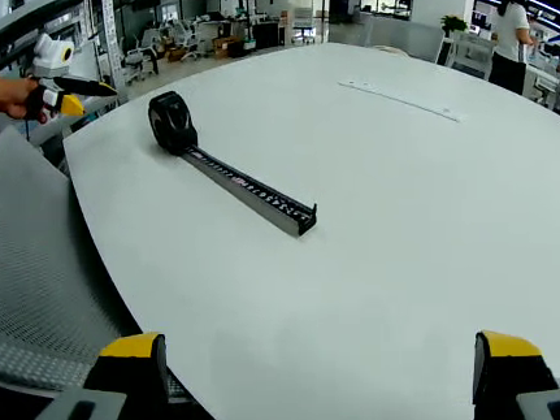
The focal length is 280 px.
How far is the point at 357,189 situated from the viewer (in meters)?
0.30

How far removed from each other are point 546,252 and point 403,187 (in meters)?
0.20

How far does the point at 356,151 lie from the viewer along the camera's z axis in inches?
14.16

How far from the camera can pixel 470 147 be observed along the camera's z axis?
1.193ft

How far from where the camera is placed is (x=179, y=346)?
0.18m

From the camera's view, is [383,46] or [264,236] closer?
[264,236]

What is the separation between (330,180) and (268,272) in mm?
140

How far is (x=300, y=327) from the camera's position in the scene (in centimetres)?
18.9

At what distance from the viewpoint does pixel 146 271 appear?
9.29 inches

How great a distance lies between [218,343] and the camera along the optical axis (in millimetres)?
183

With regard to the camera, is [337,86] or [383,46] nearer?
[337,86]

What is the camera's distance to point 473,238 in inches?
9.05

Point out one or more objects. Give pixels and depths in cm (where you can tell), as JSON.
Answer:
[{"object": "case", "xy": [170, 124], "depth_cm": 35.9}, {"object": "grey mesh chair", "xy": [13, 278]}]

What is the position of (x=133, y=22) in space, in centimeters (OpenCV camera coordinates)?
(-337.4, -394.2, 429.5)

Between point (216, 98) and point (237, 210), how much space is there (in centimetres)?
37.7

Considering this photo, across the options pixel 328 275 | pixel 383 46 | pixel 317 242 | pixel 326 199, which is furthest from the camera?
pixel 383 46

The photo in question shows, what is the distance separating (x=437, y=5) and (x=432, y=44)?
4696mm

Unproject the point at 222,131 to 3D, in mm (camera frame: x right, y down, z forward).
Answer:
(-95, -125, 429)
